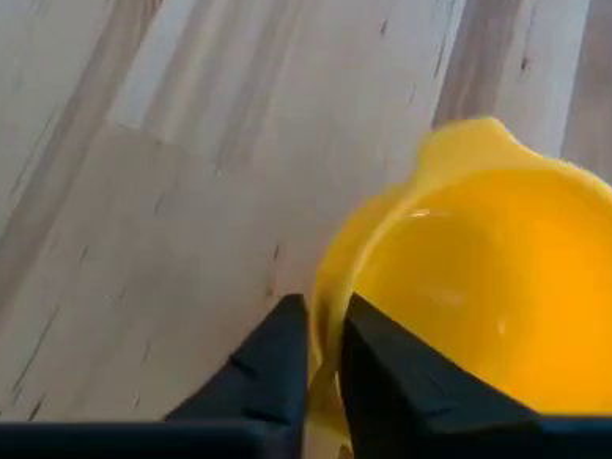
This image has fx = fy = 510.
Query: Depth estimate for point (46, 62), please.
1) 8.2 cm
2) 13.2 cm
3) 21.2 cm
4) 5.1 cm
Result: 2) 13.2 cm
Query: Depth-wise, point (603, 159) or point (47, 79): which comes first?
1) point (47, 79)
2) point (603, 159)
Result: 1) point (47, 79)
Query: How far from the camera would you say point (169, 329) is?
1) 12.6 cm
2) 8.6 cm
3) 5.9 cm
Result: 1) 12.6 cm
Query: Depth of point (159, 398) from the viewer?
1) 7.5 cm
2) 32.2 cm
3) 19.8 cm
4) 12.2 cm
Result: 4) 12.2 cm
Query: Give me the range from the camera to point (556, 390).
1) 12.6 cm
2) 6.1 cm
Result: 1) 12.6 cm
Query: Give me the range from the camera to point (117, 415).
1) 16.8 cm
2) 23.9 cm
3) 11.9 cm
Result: 3) 11.9 cm
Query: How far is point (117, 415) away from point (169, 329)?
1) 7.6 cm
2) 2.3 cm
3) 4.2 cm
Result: 2) 2.3 cm
